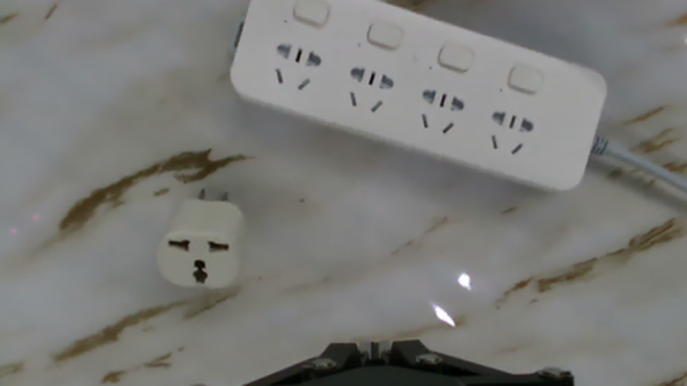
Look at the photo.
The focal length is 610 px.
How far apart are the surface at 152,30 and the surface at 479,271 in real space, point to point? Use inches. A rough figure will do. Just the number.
9
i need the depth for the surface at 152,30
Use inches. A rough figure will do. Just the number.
14
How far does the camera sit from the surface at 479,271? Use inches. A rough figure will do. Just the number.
15
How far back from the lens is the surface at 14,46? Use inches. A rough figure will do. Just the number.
14
